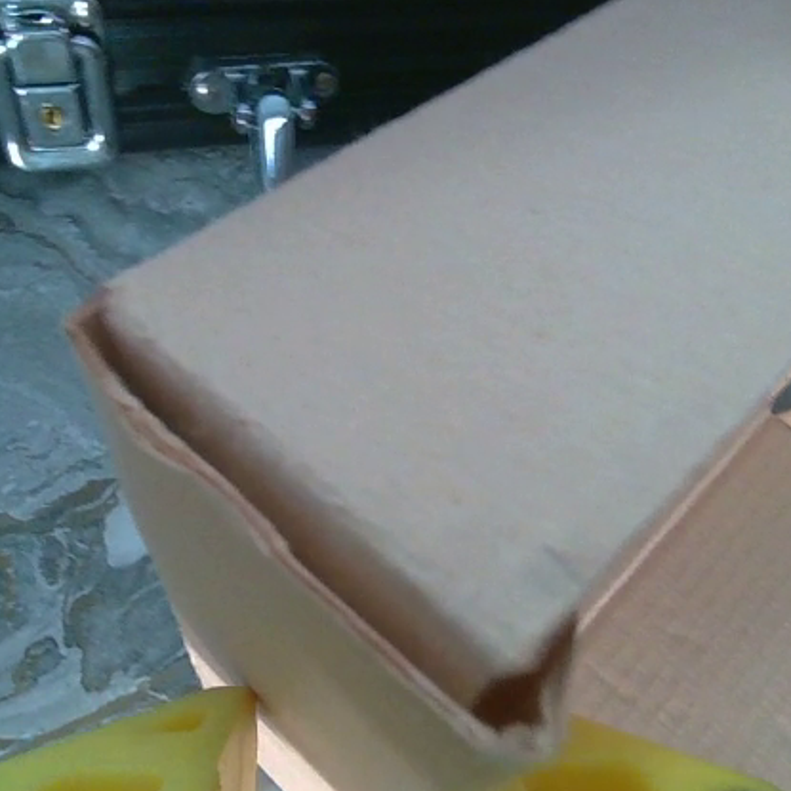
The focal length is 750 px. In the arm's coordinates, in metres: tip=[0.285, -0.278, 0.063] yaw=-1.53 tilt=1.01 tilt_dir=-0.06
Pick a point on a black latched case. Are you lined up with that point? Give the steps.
Black latched case: at (42, 79)
Spot straight below the gripper: (340, 724)
Offset right in the image: about -0.063 m
Offset up in the image: about 0.130 m
Image right, in the arm's axes = (cos(yaw), sin(yaw)) = (cos(-1.53), sin(-1.53)) = (0.041, -0.999)
Image up, in the arm's axes = (-sin(yaw), cos(yaw)) = (0.999, 0.041)
Move = offset right * image right + offset up * image up = -0.063 * (0.041, -0.999) + 0.130 * (0.999, 0.041) = (0.127, 0.068) m
Target = tip + move = (0.285, -0.278) + (0.127, 0.068) = (0.412, -0.210) m
Length of the move = sqrt(0.127^2 + 0.068^2) = 0.144 m
Lined up (within 0.02 m)? 0.144 >= 0.02, so no
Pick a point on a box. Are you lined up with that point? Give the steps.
Box: at (427, 395)
Spot straight below the gripper: (340, 724)
Offset right in the image: about -0.003 m
Offset up in the image: about 0.008 m
Image right, in the arm's axes = (cos(yaw), sin(yaw)) = (cos(-1.53), sin(-1.53)) = (0.041, -0.999)
Image up, in the arm's axes = (-sin(yaw), cos(yaw)) = (0.999, 0.041)
Move = offset right * image right + offset up * image up = -0.003 * (0.041, -0.999) + 0.008 * (0.999, 0.041) = (0.008, 0.003) m
Target = tip + move = (0.285, -0.278) + (0.008, 0.003) = (0.293, -0.275) m
Length of the move = sqrt(0.008^2 + 0.003^2) = 0.009 m
Lined up (within 0.02 m)? 0.009 < 0.02, so yes
